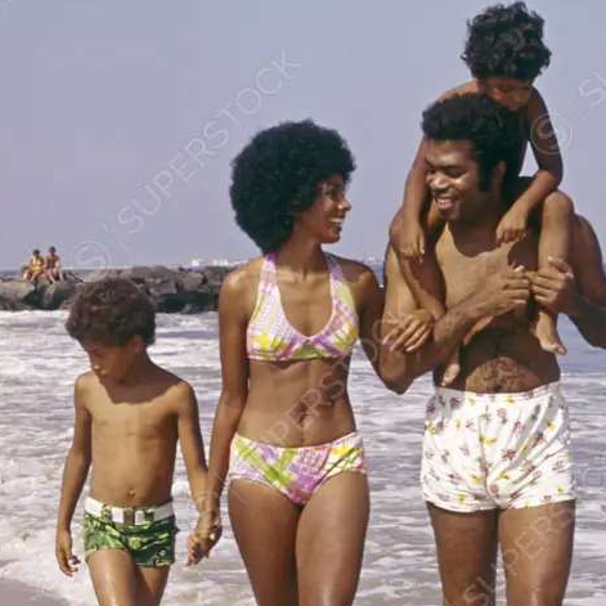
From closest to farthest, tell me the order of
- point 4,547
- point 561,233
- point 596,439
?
point 561,233, point 4,547, point 596,439

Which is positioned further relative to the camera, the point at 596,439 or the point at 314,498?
the point at 596,439

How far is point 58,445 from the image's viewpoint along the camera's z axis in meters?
12.1

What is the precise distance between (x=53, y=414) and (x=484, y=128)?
1113cm

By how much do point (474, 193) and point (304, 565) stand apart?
1077 mm

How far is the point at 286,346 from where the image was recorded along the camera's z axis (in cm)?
412

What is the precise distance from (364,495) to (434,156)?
91 cm

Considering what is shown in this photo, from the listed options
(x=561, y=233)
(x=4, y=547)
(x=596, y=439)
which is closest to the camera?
(x=561, y=233)

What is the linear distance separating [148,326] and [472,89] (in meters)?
1.17

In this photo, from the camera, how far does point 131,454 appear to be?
450 centimetres

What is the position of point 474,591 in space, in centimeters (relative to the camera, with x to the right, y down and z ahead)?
(47, 79, 424)

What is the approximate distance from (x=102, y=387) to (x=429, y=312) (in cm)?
109

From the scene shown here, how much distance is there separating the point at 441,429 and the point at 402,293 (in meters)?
0.38

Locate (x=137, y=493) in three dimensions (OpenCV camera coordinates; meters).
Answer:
(-0.48, 0.55, 4.49)

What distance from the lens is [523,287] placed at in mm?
3989

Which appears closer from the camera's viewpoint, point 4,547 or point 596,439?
point 4,547

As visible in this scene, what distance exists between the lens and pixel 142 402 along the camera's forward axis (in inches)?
179

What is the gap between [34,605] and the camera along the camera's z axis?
6690mm

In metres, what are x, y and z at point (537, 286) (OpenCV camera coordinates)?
(0.59, -0.04, 3.96)

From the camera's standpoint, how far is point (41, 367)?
72.2ft

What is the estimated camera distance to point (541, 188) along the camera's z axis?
3.99 meters

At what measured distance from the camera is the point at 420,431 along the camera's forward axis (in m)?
12.7
